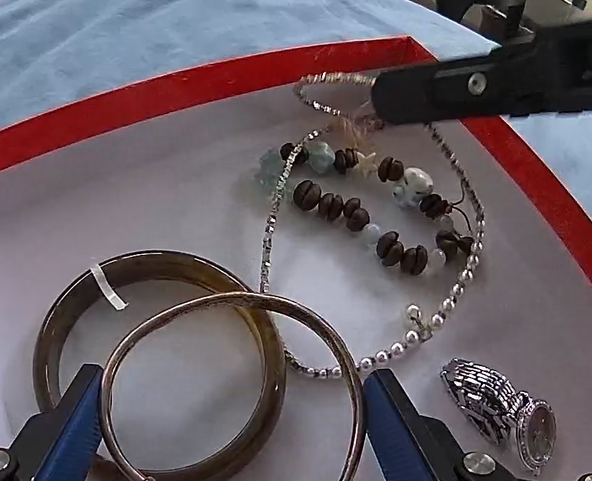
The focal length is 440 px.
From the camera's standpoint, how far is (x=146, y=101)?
146mm

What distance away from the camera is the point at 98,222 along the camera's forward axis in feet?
0.48

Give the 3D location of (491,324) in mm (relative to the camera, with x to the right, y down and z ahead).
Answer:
(74, 30, 152)

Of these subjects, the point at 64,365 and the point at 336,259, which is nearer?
the point at 64,365

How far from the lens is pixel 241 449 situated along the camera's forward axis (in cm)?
10.7

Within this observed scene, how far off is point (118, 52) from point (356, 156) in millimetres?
144

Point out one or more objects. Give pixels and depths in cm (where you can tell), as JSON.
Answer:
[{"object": "necklace", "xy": [456, 286]}, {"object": "brown bangle", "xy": [55, 335]}, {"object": "red box", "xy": [154, 85], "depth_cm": 14.3}, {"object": "brown beaded bracelet", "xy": [341, 207]}, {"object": "thin metal bangle", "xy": [341, 357]}, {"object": "silver watch", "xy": [500, 407], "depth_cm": 12.4}]

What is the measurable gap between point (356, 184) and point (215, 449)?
4.37 inches

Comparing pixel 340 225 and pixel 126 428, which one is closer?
pixel 126 428

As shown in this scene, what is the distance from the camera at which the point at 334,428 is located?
0.12 meters

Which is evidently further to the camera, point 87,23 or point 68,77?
point 87,23

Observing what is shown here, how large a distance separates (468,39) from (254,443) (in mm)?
330

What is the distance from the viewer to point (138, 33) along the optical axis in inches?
8.98

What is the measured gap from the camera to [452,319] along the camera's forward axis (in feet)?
0.49

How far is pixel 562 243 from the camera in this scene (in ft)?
0.50

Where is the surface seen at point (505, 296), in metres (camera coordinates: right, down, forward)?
(0.083, 0.021, 0.160)

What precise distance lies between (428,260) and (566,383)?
0.08 metres

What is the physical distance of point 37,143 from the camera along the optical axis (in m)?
0.13
